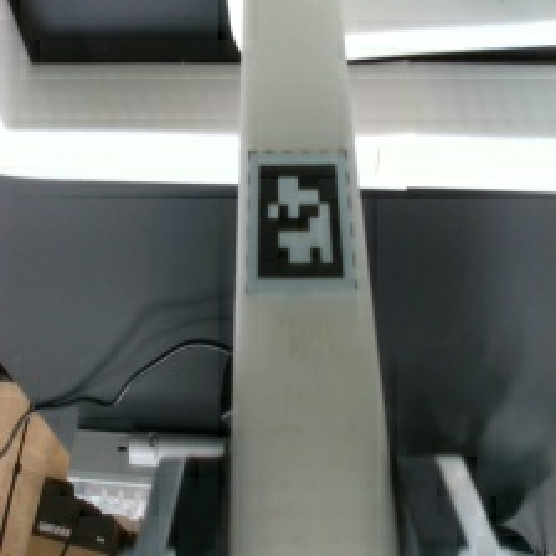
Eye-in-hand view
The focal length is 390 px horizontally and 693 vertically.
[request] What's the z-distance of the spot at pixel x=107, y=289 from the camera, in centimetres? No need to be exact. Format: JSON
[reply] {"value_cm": 32}
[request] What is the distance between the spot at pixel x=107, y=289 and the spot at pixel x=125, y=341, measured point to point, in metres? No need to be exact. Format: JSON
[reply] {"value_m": 0.05}
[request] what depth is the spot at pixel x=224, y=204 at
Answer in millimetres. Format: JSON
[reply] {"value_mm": 262}
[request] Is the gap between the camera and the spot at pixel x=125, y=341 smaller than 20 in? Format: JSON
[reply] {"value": true}
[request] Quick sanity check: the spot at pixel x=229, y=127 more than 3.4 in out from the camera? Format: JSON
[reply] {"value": true}
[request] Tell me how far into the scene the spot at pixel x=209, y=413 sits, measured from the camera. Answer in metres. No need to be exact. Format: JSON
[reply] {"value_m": 0.41}
